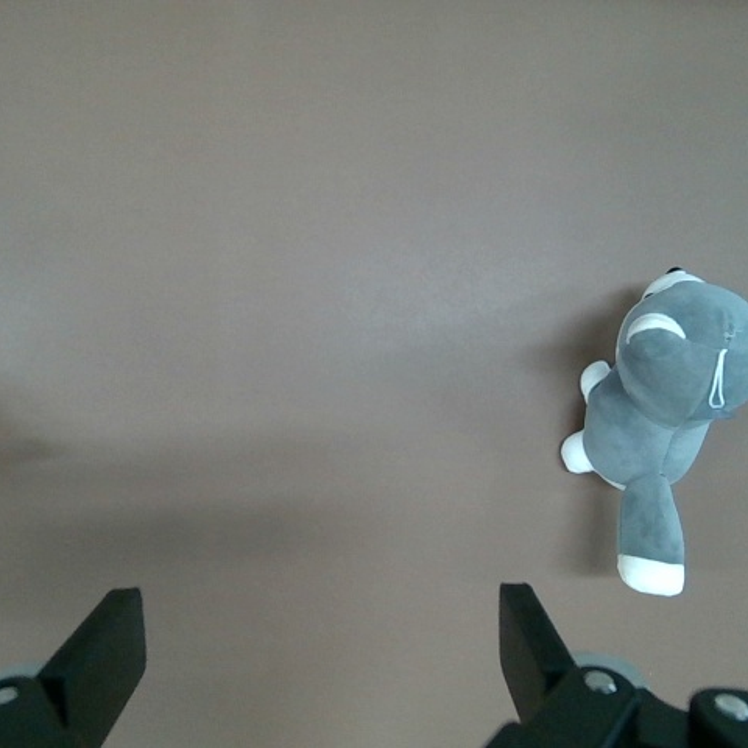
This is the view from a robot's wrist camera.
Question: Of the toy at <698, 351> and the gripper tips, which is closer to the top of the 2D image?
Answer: The toy at <698, 351> is closer to the top edge than the gripper tips.

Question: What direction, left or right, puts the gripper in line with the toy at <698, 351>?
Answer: Right, no doubt.

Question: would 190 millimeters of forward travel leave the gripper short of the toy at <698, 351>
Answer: Yep

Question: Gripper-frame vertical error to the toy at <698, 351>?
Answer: Go 45 millimeters up.

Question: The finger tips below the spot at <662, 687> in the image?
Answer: Nope.

